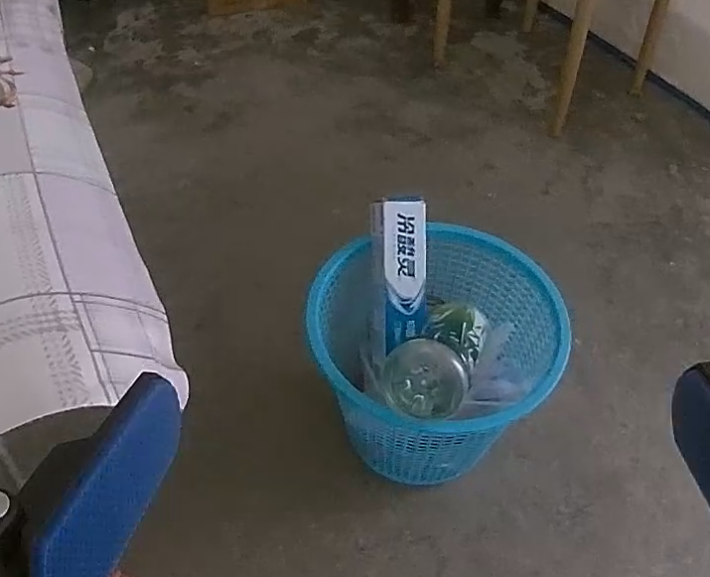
Q1. For this image, determine the depth of point (304, 41). [millimeters]
A1. 1368 millimetres

Q2. What depth does the camera see point (374, 124) at? [millimeters]
A2. 1150 millimetres

Q3. Depth of point (53, 395) from the viewer? [millimeters]
A3. 213 millimetres

Q4. Need to know the nearer one: point (56, 471) or point (612, 374).
A4. point (56, 471)

Q5. Camera-wise, point (203, 509) or point (522, 97), which is closer?
A5. point (203, 509)

Q6. How far is point (522, 97) to point (203, 509)? [millimeters]
A6. 1026 millimetres

